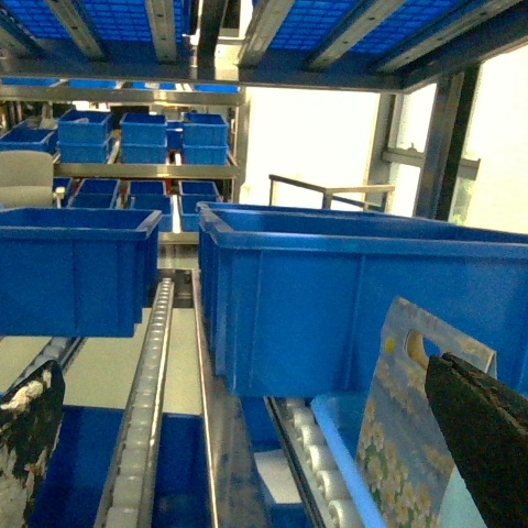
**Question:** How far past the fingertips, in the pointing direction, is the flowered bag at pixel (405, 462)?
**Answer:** 10.8 centimeters

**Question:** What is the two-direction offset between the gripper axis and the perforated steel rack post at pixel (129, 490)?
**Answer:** left by 7.5 centimeters and down by 26.4 centimeters

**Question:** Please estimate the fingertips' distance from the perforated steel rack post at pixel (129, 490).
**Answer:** 30.9 centimeters

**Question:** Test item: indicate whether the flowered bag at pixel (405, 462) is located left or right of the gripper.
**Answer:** right

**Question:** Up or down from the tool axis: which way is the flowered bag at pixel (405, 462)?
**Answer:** down

